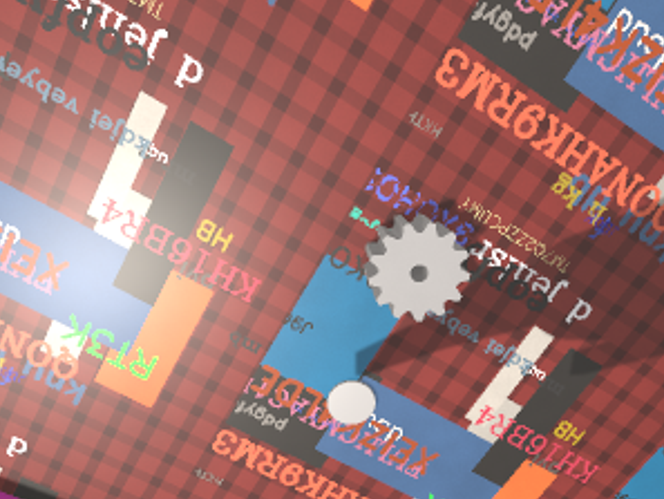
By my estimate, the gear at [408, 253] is 18.4cm from the camera.
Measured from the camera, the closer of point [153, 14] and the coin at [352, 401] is point [153, 14].
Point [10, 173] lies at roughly 19.6cm from the camera.
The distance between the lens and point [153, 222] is 20.1cm.
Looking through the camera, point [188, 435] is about 22.2cm away.
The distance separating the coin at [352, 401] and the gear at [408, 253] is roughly 7.7cm.
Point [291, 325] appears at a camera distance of 21.2cm.
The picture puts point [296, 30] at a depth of 18.8cm.
